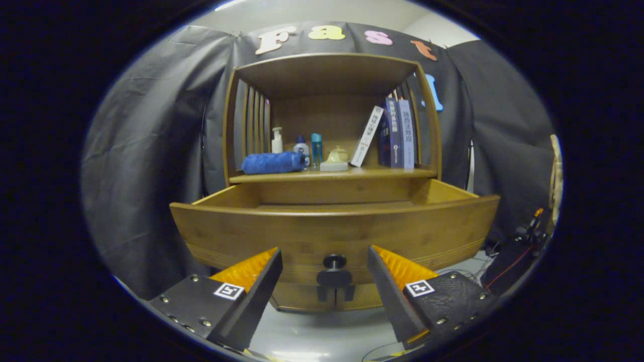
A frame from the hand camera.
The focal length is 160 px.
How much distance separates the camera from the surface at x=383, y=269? about 3.9 inches
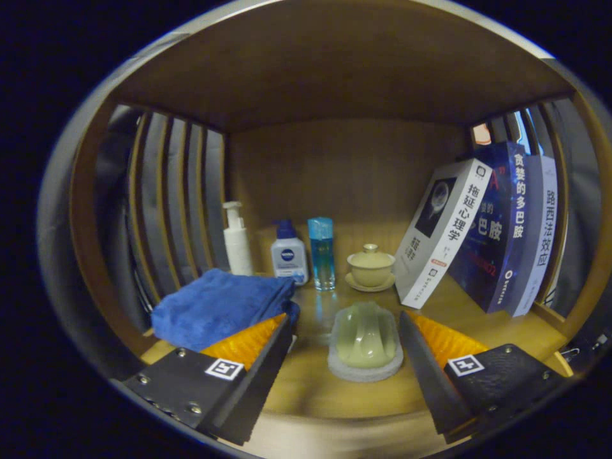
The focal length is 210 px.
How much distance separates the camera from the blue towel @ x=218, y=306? about 8.1 inches
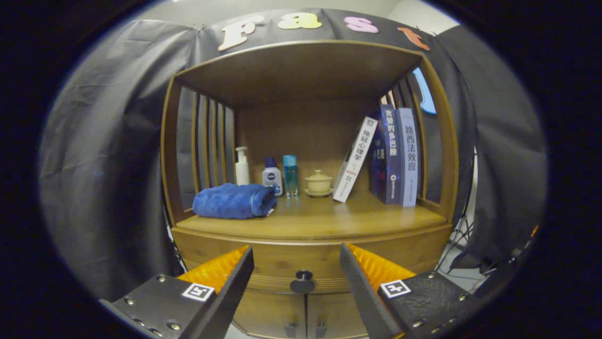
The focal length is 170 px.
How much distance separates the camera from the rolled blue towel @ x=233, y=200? about 12.5 inches
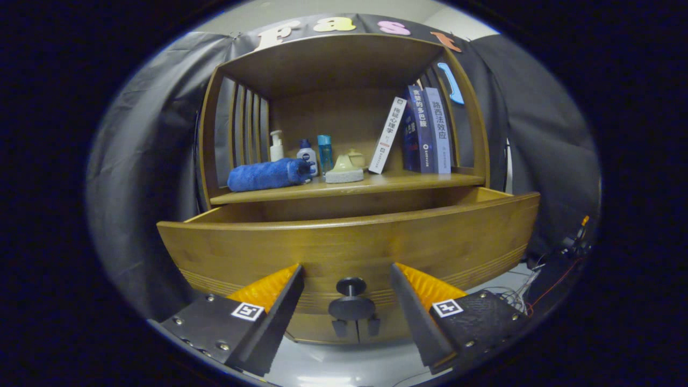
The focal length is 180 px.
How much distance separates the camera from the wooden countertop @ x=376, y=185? about 10.3 inches
